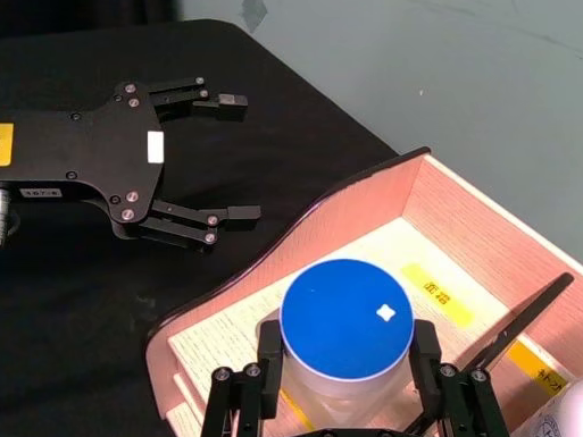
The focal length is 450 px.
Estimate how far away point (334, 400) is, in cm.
15.1
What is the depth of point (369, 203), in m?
0.272
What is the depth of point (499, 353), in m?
0.189
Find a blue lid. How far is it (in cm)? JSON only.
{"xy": [346, 314], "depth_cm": 15.3}
